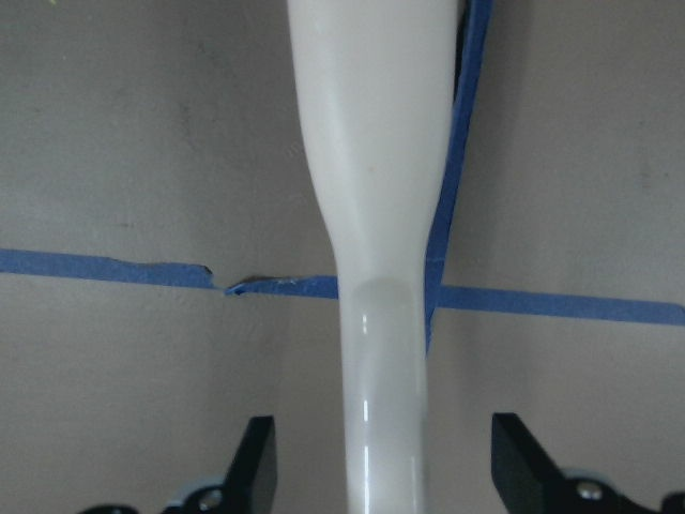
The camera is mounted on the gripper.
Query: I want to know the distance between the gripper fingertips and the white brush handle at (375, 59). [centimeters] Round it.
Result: 11 centimeters
